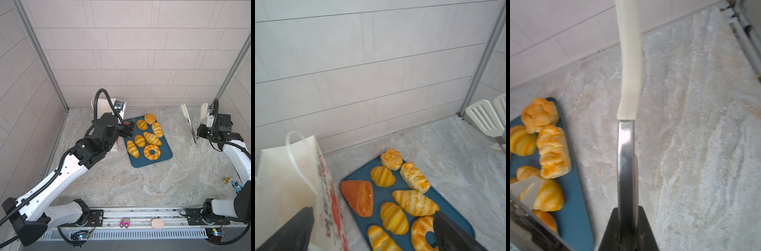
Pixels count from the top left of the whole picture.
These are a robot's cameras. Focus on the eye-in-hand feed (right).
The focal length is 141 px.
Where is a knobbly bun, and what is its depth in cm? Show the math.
Location: (540, 114)
Opposite edges: (522, 121), (556, 107)
Size in the image = sqrt((556 - 522)^2 + (121 - 107)^2) = 37 px
Physical size: about 8.7 cm
Depth = focal length * physical size / size in the image = 141 * 8.7 / 37 = 33.2 cm
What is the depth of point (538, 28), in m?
0.354
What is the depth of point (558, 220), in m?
0.300
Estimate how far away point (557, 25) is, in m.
0.357
